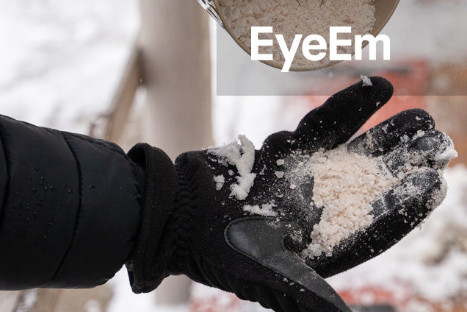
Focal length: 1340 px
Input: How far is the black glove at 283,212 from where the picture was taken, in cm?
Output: 95.4 cm
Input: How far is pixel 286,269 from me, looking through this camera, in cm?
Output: 90.1 cm
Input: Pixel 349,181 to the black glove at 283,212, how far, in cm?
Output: 6.1 cm
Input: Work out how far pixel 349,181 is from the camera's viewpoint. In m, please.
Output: 0.988 m
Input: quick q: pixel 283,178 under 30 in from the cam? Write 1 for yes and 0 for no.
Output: 0
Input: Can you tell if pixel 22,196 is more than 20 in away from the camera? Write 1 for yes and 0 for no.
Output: 1
